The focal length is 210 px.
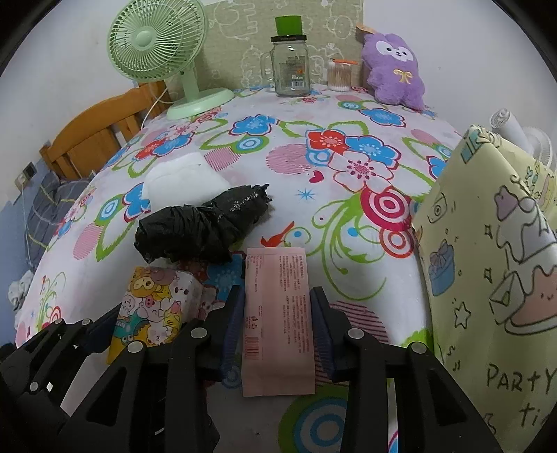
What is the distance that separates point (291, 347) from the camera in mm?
106

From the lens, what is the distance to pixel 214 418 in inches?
3.45

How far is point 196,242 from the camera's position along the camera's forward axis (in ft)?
0.434

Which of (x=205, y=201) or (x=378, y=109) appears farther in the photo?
(x=378, y=109)

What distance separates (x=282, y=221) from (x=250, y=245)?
0.108ft

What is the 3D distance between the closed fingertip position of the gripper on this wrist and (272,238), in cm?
4.9

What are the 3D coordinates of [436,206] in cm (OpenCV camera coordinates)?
(9.8, -2.0, 10.4)

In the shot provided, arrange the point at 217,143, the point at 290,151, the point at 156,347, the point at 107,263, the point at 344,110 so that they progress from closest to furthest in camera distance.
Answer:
1. the point at 156,347
2. the point at 107,263
3. the point at 290,151
4. the point at 217,143
5. the point at 344,110

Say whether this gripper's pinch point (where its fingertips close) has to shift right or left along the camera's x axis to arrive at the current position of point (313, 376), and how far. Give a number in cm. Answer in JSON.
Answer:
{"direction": "right", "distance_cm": 1.9}

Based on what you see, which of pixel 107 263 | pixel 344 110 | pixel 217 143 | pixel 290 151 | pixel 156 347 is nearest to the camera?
pixel 156 347

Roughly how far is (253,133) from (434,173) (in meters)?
0.243

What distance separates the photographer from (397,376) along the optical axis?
0.205 ft

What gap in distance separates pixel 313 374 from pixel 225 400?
54 millimetres

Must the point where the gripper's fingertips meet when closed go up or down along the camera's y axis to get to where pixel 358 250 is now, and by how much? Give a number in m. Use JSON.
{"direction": "up", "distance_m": 0.028}

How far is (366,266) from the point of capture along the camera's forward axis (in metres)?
0.138

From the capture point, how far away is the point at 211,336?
0.077 meters

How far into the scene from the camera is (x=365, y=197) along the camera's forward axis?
178mm

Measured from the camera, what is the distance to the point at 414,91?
30.1 centimetres

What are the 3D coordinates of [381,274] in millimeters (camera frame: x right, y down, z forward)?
(71, 24, 133)

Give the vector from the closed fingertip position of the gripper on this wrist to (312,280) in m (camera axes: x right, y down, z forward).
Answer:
(0.022, -0.009, 0.008)

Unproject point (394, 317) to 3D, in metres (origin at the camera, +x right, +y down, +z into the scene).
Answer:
(0.074, 0.050, 0.114)

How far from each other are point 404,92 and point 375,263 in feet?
1.357

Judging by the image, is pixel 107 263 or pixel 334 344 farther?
pixel 107 263

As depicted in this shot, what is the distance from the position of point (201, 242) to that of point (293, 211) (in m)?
0.079

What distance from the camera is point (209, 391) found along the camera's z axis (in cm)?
9.9

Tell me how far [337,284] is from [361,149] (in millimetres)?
176

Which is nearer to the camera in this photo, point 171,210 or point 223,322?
point 223,322
